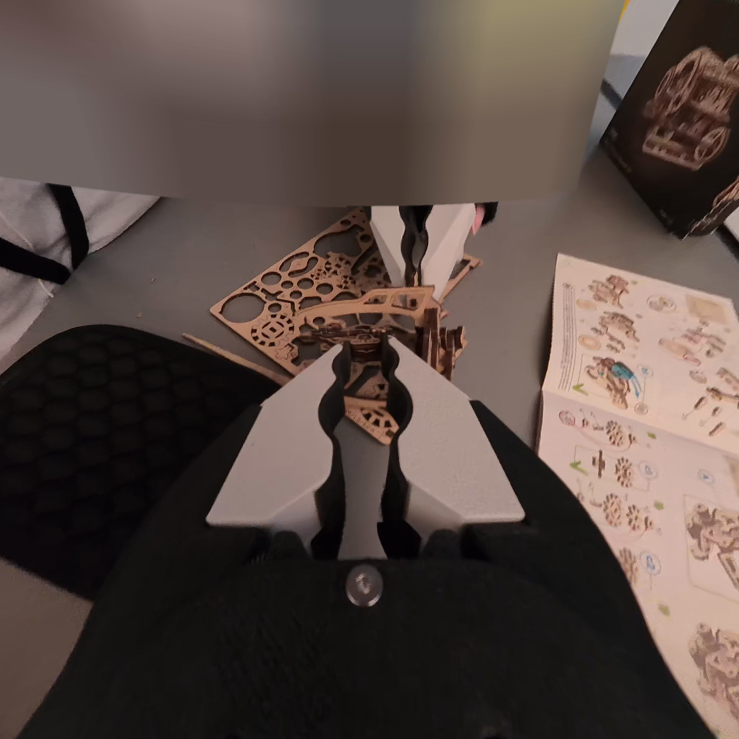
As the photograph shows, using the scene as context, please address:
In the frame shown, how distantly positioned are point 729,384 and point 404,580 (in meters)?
0.278

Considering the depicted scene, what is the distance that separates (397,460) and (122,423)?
0.166 m

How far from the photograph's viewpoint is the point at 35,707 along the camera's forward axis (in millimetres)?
124

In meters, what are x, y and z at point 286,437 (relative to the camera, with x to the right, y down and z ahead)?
(-0.022, 0.018, 0.083)

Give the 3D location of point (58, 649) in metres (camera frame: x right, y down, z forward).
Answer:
(-0.134, 0.120, 0.133)

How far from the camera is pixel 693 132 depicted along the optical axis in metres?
0.282

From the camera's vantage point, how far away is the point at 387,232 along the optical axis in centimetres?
18.3

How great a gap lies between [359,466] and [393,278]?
0.113m

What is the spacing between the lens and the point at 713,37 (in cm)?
26.6

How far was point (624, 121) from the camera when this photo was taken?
35.8cm

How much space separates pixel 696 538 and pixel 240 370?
0.266m

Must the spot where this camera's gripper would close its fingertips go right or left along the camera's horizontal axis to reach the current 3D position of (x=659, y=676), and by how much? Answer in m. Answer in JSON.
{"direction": "right", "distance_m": 0.043}

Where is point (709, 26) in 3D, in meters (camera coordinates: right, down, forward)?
(0.296, -0.298, 0.269)

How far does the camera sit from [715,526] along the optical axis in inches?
6.52

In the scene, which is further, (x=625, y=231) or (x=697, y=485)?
(x=625, y=231)

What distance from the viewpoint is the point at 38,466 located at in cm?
15.4

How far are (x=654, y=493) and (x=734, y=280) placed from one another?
241 mm

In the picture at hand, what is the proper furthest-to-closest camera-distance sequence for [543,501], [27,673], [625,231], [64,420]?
[625,231], [64,420], [27,673], [543,501]

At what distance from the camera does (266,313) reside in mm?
229

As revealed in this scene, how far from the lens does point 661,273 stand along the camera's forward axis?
0.274 m

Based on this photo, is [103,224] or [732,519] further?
[103,224]

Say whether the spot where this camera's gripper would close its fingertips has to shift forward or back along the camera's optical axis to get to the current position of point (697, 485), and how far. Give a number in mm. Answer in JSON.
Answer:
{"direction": "forward", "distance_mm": 22}

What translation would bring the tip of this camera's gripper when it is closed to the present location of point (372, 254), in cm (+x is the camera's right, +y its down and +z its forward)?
(0.4, -8.8, 11.9)

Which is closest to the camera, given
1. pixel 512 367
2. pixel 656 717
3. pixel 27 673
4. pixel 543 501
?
pixel 656 717

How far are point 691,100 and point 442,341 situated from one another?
14.42 inches

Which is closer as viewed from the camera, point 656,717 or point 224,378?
point 656,717

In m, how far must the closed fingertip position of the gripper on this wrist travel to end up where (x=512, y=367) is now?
0.121
